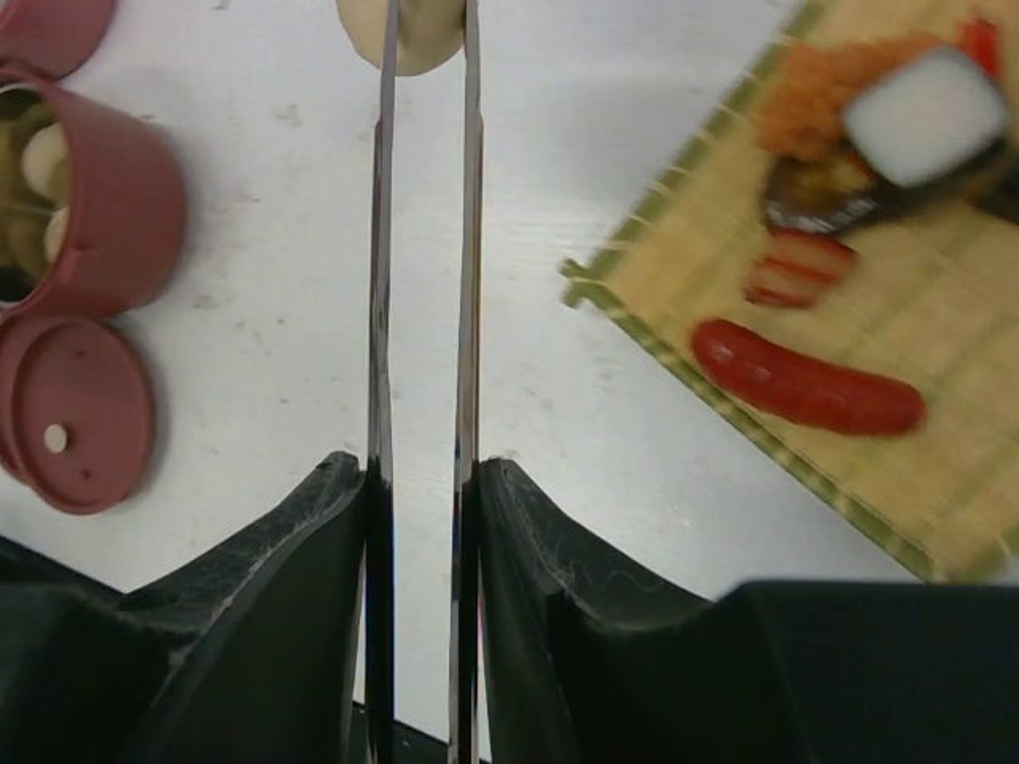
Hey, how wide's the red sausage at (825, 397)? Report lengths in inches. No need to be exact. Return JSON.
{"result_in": 1}

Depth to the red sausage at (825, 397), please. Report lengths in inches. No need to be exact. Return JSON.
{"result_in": 11}

